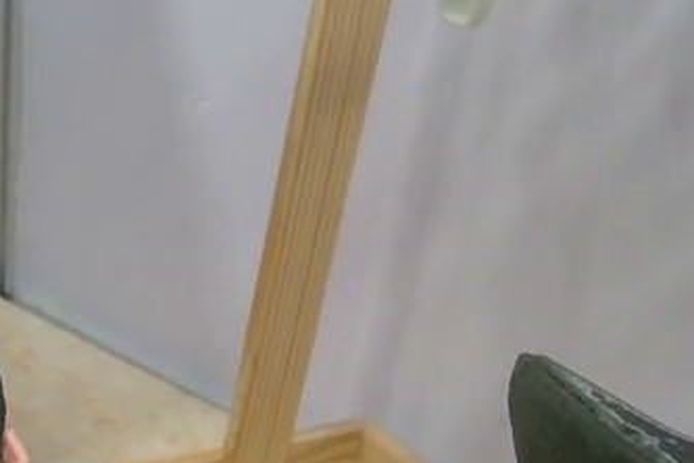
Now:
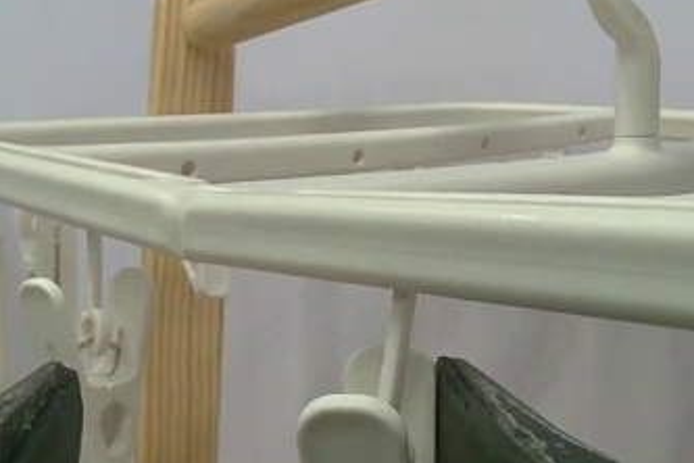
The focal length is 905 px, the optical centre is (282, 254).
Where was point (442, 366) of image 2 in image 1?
on the gripper
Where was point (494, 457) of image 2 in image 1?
on the gripper
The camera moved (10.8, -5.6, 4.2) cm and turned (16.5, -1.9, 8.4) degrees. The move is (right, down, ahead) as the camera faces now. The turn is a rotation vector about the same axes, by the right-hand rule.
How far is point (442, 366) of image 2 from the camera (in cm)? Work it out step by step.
Match in image 1: it moves with the camera, so can't triangulate
Depth ≈ 14.3 cm
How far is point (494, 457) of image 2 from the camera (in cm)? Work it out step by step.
Match in image 1: it moves with the camera, so can't triangulate
Depth ≈ 11.1 cm
